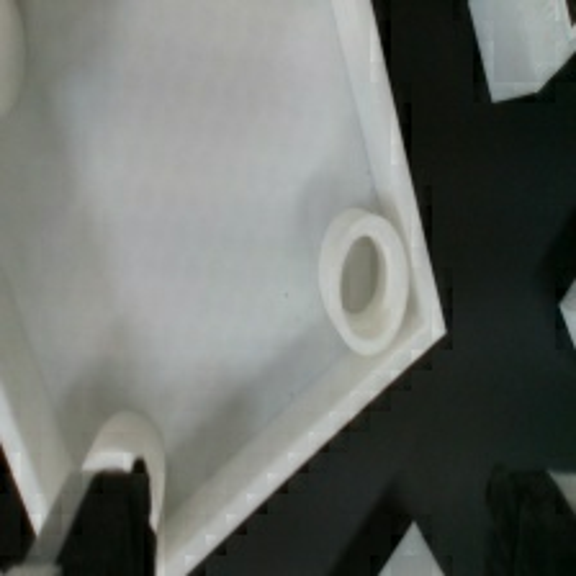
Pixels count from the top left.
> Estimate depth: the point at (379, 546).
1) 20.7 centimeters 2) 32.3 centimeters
1
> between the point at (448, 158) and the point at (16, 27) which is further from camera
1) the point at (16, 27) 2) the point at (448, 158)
2
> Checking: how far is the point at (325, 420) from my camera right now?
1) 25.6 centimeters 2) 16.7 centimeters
2
